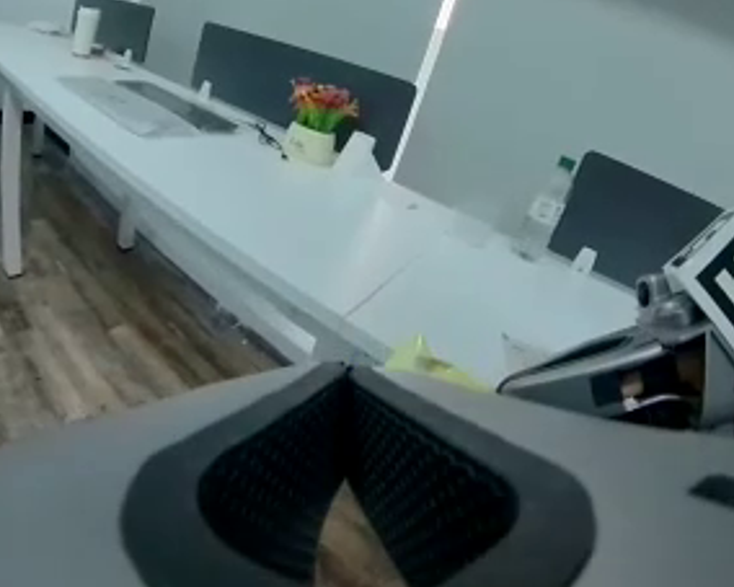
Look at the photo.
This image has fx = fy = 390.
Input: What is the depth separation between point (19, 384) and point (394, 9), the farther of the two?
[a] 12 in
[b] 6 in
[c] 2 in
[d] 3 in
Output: b
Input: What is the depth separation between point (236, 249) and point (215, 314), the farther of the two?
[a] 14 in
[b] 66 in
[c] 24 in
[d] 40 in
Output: d
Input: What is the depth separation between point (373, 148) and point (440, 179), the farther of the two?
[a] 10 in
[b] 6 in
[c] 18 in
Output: a
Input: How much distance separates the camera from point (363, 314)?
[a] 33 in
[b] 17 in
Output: b
